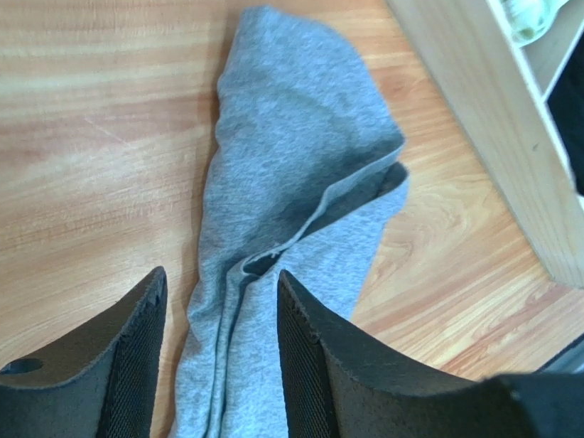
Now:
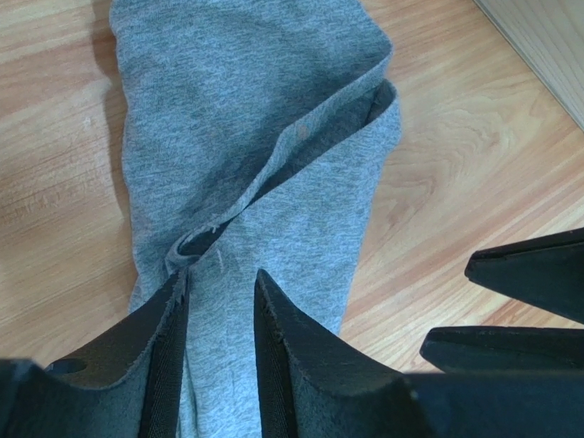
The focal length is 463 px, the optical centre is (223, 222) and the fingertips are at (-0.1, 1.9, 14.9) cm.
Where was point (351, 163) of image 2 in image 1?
[373, 219]
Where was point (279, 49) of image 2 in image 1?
[326, 127]
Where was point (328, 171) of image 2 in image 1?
[357, 222]
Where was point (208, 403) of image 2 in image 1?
[239, 401]
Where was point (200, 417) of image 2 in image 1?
[229, 413]
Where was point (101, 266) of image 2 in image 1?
[169, 273]
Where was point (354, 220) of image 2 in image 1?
[363, 264]
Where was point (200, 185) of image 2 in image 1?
[260, 219]
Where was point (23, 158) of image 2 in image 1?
[133, 176]
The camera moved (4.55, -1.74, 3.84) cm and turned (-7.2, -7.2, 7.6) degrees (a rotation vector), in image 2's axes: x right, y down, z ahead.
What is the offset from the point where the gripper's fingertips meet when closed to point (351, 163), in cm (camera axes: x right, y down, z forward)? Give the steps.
Match in image 1: (373, 219)
Lens distortion: small
With the camera's turn undone = (373, 219) rotated by (7.2, 7.2, -7.6) degrees = (437, 134)
Disparity in x = 437 − 351 = 86 px
Pixels from centre = 437 − 223 = 214 px
Depth = (focal length × move right − pixels from centre × move ahead) ÷ disparity = (463 × 4.55 − 214 × 3.84) ÷ 86 = (2106.65 − 821.76) ÷ 86 = 1284.89 ÷ 86 = 14.9 cm
Right of the camera = (x − centre x) × depth ÷ focal length = (351 − 223) × 14.9 ÷ 463 = 4.1 cm
Down from the camera = (y − centre y) × depth ÷ focal length = (163 − 222) × 14.9 ÷ 463 = -1.9 cm
Offset = (right, down, depth) − fingertips = (4.1, -1.9, 14.9) − (-0.1, 1.9, 14.9) = (4.2, -3.8, 0.0) cm
Is that point where the fingertips would close? no
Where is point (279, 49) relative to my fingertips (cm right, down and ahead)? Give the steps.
Match in image 1: (326, 127)
Lens distortion: small
With the camera's turn undone = (326, 127) rotated by (7.2, 7.2, -7.6) degrees = (375, 42)
Disparity in x = 375 − 279 = 96 px
Pixels from centre = 375 − 223 = 152 px
Depth = (focal length × move right − pixels from centre × move ahead) ÷ disparity = (463 × 4.55 − 152 × 3.84) ÷ 96 = (2106.65 − 583.68) ÷ 96 = 1522.97 ÷ 96 = 15.9 cm
Right of the camera = (x − centre x) × depth ÷ focal length = (279 − 223) × 15.9 ÷ 463 = 1.9 cm
Down from the camera = (y − centre y) × depth ÷ focal length = (49 − 222) × 15.9 ÷ 463 = -5.9 cm
Offset = (right, down, depth) − fingertips = (1.9, -5.9, 15.9) − (-0.1, 1.9, 14.9) = (2.0, -7.8, 1.0) cm
Is that point where the fingertips would close? no
